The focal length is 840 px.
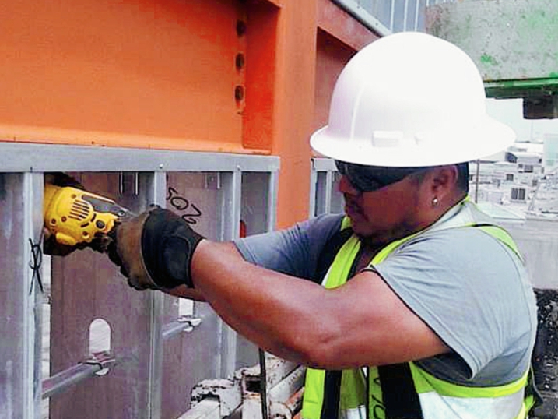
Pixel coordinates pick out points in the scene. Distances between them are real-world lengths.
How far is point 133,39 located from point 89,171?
528 mm

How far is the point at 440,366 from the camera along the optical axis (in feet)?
6.26

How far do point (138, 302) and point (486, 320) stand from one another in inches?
58.4

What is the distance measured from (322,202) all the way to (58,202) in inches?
128

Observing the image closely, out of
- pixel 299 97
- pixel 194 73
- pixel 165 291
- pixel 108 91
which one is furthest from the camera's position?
pixel 299 97

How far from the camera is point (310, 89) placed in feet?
13.7

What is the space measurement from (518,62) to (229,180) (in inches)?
52.4

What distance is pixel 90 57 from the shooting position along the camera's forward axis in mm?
2523

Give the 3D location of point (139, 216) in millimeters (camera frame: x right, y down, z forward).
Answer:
(-348, 17, 2144)

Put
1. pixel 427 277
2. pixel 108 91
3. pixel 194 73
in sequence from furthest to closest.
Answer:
1. pixel 194 73
2. pixel 108 91
3. pixel 427 277

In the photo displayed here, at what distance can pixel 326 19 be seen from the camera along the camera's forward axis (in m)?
4.55

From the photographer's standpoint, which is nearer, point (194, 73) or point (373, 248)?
point (373, 248)

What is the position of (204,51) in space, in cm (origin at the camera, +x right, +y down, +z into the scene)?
(-28, -60, 328)

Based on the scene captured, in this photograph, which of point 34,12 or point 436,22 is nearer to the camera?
point 34,12

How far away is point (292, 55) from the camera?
3.84m

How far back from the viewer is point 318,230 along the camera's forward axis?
102 inches

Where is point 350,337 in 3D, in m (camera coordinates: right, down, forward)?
(0.15, 0.28, 1.80)

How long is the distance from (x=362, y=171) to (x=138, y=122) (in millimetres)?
962

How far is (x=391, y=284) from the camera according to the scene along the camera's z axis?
1.83 metres

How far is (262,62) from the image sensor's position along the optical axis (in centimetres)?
368

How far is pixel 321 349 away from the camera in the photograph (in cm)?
182

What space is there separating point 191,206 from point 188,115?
1.67 ft

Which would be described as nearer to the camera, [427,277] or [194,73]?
[427,277]
